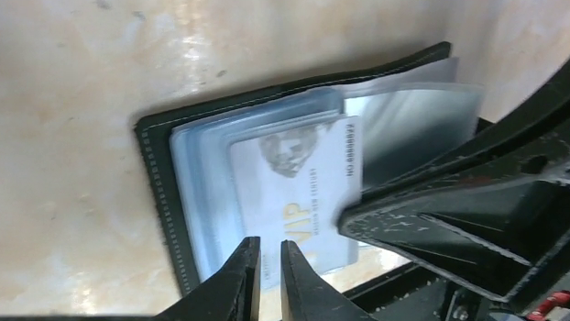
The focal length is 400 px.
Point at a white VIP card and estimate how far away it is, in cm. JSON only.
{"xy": [297, 164], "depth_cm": 16.4}
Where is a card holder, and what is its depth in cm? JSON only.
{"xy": [154, 126], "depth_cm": 14.4}
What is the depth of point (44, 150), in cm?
13.1
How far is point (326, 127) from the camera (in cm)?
16.1
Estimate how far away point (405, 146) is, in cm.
18.8
